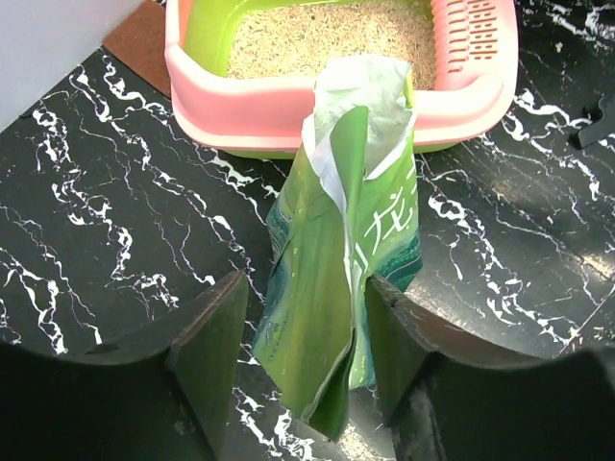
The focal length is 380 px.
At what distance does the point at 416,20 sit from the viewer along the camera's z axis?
19.08 inches

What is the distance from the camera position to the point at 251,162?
468 millimetres

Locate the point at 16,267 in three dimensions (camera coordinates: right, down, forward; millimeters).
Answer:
(-371, 42, 470)

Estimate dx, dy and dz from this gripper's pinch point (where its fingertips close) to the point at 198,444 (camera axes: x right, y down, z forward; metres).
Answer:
(-0.026, 0.033, -0.056)

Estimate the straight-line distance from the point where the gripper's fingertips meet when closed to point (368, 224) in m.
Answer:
0.095

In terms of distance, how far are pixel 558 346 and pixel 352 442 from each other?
0.761ft

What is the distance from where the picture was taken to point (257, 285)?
429 mm

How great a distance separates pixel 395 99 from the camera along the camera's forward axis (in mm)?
234

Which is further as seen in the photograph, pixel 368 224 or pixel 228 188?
pixel 228 188

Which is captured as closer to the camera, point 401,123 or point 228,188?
point 401,123

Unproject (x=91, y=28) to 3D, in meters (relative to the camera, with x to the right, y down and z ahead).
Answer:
(-0.305, -0.289, 0.520)

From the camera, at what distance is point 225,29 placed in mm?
505

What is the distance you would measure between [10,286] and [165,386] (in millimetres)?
526

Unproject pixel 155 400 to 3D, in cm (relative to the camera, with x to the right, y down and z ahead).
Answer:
(-2.7, 3.0, 6.6)

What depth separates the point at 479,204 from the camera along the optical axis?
1.386ft

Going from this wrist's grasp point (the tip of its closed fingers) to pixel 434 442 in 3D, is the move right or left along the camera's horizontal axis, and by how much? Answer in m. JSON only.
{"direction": "right", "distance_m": 0.026}

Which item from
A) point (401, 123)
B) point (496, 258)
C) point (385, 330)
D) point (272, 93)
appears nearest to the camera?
point (385, 330)

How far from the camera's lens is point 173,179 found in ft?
1.561

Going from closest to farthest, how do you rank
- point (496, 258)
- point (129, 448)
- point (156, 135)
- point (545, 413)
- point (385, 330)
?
point (545, 413), point (129, 448), point (385, 330), point (496, 258), point (156, 135)

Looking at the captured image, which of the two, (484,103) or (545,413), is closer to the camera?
(545,413)

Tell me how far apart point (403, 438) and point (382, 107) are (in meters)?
0.193

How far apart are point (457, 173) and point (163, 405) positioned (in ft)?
1.404

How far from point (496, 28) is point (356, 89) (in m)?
0.232

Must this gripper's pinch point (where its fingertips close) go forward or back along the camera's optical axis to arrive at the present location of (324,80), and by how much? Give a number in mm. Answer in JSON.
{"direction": "forward", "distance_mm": 94}

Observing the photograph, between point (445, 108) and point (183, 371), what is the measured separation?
0.339 m

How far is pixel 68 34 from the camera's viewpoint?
1.655 ft

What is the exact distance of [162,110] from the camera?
0.504 metres
